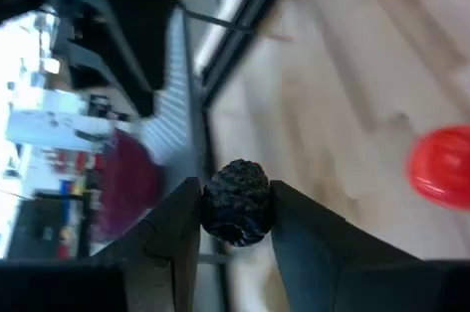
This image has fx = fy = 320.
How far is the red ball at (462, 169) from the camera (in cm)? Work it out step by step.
Real size: about 5.0 cm
Edges: (462, 126), (462, 208)
Size in pixels = 208 - 126 = 82 px
Depth = focal length * real size / size in pixels = 320 * 5.0 / 82 = 19.5 cm
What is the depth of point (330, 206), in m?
0.331
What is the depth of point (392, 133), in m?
0.275
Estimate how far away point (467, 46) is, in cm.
22.9
